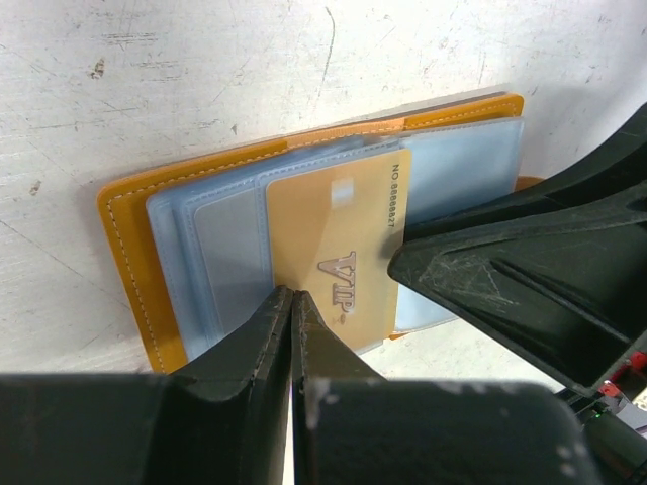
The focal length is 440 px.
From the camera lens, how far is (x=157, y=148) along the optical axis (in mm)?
119

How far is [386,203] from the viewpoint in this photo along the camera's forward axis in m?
0.155

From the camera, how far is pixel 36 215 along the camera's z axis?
4.37 inches

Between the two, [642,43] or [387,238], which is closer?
[387,238]

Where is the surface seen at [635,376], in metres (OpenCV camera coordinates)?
(0.107, 0.046, 0.152)

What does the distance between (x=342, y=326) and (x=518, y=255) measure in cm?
6.9

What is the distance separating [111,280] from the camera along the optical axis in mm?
130

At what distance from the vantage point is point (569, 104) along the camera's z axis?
0.205 m

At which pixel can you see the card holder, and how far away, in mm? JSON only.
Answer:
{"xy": [131, 253], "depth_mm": 127}

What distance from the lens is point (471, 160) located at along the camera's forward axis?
0.554 ft

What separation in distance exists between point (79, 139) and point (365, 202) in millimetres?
88

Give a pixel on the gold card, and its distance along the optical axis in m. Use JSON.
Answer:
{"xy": [325, 231], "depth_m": 0.148}

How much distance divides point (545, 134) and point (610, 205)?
0.076 meters

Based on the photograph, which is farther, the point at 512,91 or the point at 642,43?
the point at 642,43

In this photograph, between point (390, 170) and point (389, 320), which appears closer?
point (390, 170)

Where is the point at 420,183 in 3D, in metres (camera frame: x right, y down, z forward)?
(0.035, -0.022, 0.162)

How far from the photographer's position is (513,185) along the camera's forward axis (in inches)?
7.35

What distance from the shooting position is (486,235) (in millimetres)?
149
